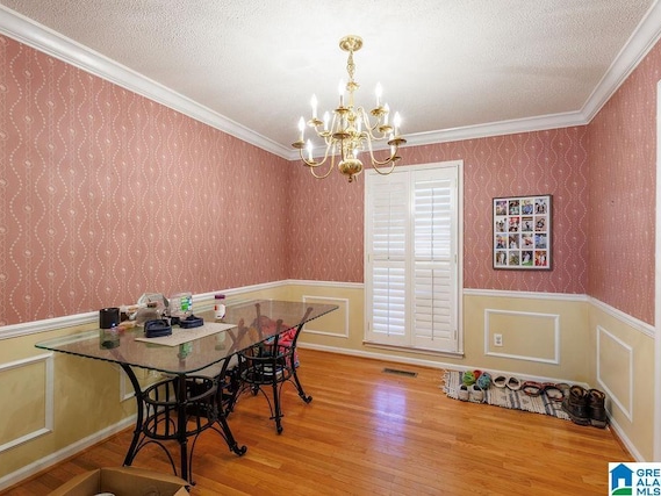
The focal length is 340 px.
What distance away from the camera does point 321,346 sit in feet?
14.4

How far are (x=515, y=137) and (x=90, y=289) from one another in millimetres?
3948

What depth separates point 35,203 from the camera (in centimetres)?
198

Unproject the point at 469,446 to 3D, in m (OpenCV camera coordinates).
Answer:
(0.93, 1.33, 2.32)

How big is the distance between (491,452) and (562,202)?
2.38 m

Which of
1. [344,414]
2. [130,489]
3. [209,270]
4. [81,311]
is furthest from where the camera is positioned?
[209,270]

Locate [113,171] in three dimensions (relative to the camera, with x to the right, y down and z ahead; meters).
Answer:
(-1.54, -0.54, 2.40)

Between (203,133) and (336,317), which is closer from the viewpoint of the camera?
(203,133)

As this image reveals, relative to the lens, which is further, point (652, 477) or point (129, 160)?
point (129, 160)

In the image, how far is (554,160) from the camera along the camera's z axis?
3.37m

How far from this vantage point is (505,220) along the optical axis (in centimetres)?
354

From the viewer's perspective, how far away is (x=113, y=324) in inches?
86.6

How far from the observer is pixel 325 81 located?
260 centimetres

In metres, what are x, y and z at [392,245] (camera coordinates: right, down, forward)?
(0.71, -0.03, 3.98)

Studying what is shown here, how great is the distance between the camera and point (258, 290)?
12.9 ft

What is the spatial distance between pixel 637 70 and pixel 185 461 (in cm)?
357

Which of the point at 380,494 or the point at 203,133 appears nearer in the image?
the point at 380,494

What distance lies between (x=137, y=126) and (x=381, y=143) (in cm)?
253

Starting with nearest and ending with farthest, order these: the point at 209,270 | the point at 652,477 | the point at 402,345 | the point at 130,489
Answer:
the point at 130,489, the point at 652,477, the point at 209,270, the point at 402,345

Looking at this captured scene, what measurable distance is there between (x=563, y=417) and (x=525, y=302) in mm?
1089

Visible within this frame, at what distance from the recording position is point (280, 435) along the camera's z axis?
2.41 m

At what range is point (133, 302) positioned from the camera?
8.24 feet

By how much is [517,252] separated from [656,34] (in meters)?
1.99
